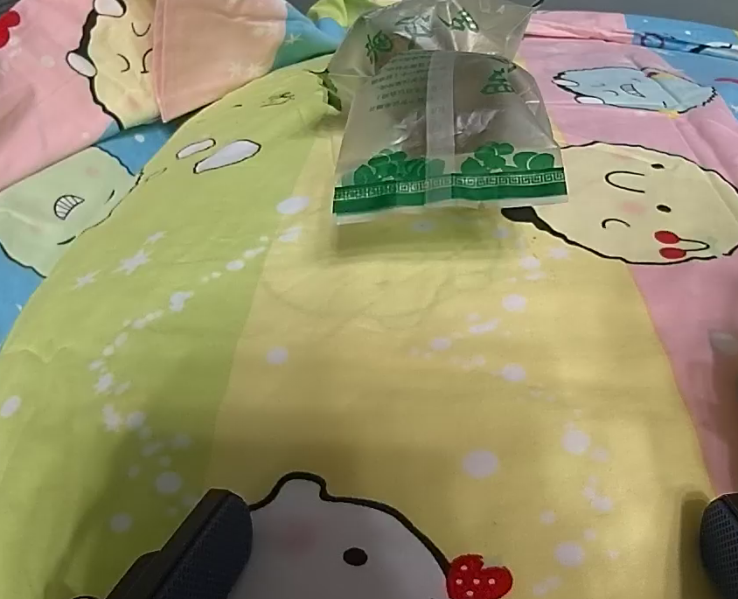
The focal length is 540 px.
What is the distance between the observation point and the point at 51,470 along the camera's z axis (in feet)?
0.425

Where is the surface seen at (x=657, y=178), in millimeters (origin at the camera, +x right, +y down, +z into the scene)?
(119, -54, 201)

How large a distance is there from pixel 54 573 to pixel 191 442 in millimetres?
52

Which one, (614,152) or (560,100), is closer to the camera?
(614,152)

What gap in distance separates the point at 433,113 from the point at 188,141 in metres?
0.203

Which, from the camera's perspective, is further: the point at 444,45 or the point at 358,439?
the point at 444,45

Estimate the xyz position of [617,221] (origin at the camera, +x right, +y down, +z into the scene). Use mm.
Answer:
(89, -30, 179)

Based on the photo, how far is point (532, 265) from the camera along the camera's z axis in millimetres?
165

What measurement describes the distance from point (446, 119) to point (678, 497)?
0.121m

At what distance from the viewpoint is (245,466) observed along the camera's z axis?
4.86 inches

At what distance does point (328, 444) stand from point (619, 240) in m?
0.119

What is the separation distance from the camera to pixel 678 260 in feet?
0.523

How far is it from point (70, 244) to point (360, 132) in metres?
0.196

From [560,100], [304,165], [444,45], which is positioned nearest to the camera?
[444,45]

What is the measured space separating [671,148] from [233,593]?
0.827ft

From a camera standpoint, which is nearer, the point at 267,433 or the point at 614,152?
the point at 267,433

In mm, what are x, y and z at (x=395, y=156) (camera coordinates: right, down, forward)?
(7, -41, 153)

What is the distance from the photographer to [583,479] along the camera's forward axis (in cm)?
10.8

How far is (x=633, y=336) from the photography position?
0.450 ft

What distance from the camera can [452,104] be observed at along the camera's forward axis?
15.5 cm

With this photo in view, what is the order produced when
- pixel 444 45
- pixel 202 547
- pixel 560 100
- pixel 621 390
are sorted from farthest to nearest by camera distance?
pixel 560 100 → pixel 444 45 → pixel 621 390 → pixel 202 547

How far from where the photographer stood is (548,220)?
18.3cm

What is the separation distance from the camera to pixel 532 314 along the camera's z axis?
14.8cm
